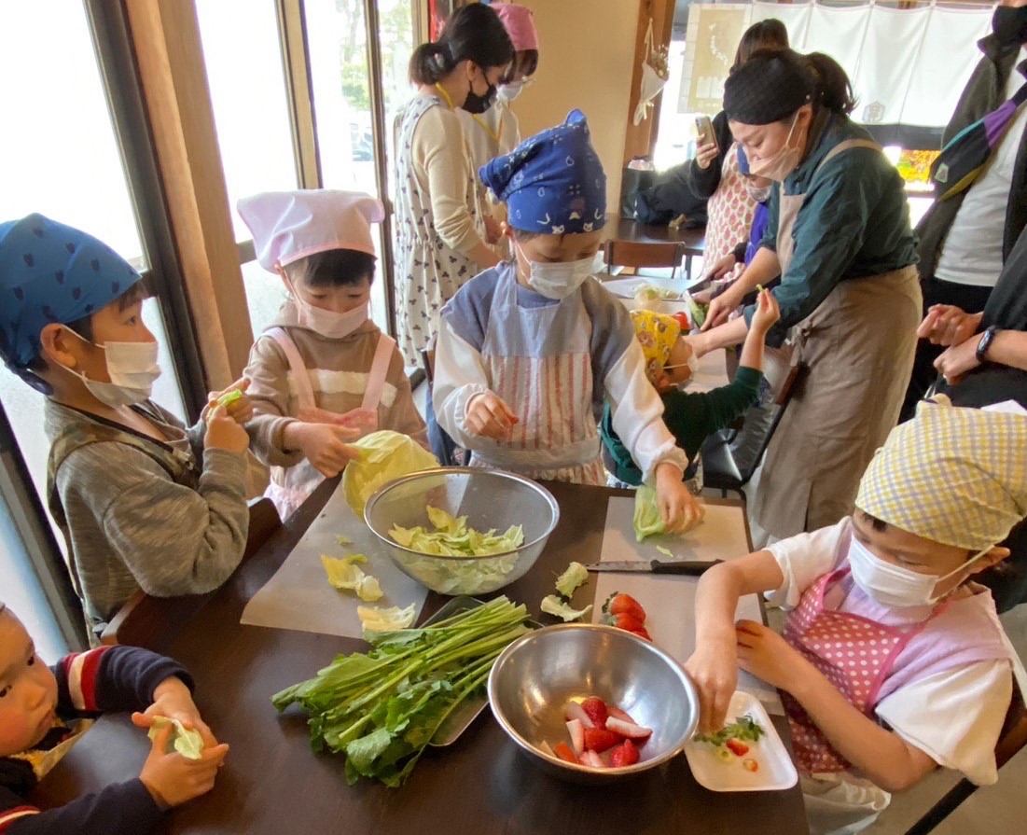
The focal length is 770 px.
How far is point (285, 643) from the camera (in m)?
0.925
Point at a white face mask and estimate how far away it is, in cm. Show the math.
Position in the image: (896, 578)
Edge pixels: (850, 567), (950, 590)
Size in pixels = sqrt((950 - 850)^2 + (590 - 567)^2) = 103 px
True size ≈ 12.4 cm
Distance = focal length * true size / size in pixels = 770 * 12.4 / 103 = 92.7 cm
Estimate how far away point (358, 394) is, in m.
1.431
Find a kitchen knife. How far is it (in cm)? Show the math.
Position in the image: (657, 566)
Edge pixels: (586, 566), (719, 563)
Size in pixels = sqrt((719 - 586)^2 + (566 - 563)^2) = 133 px
True size ≈ 18.2 cm
Distance = focal length * true size / size in pixels = 770 * 18.2 / 133 = 105.4 cm
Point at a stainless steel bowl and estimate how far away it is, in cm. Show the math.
Position in the image: (588, 674)
Edge pixels: (489, 679), (699, 710)
Size in pixels = sqrt((699 - 489)^2 + (710 - 679)^2) = 212 px
True size ≈ 23.7 cm
Distance = focal length * true size / size in pixels = 770 * 23.7 / 212 = 86.1 cm
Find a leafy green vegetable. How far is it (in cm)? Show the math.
Position in the image: (403, 689)
Edge pixels: (312, 746), (526, 611)
Size in pixels = sqrt((526 - 312)^2 + (746 - 611)^2) = 253 px
True size ≈ 27.1 cm
Distance = focal length * true size / size in pixels = 770 * 27.1 / 253 = 82.5 cm
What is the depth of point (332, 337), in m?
1.399
